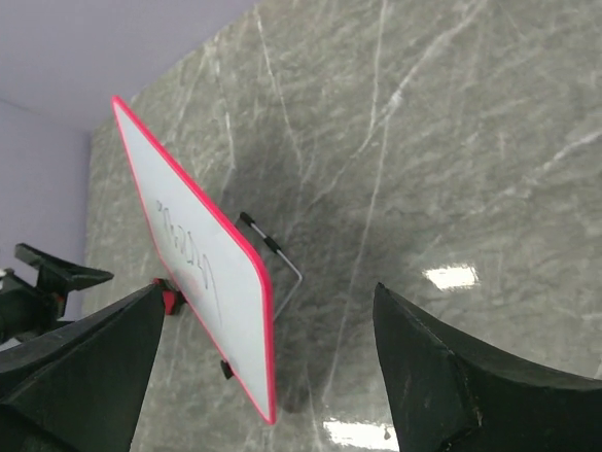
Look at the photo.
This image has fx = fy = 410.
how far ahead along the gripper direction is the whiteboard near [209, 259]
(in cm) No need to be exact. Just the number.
15
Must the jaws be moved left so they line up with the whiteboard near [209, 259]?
Yep
